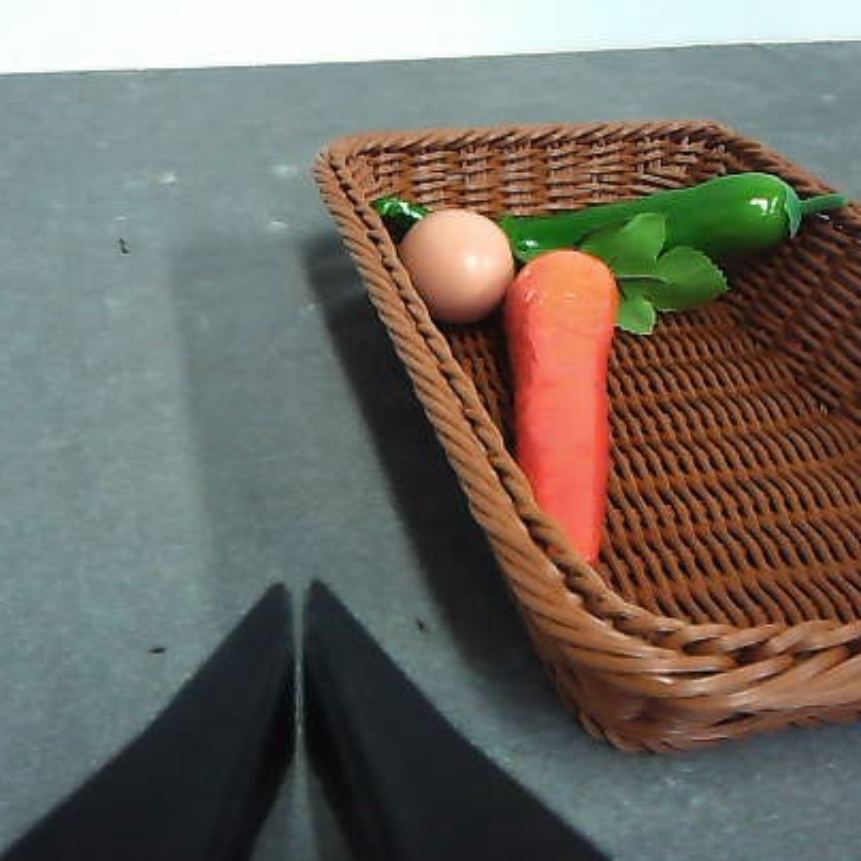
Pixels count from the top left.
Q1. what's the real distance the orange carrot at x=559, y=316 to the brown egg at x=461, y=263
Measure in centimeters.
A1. 5.1 centimetres

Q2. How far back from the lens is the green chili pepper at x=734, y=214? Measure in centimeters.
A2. 37.3 centimetres

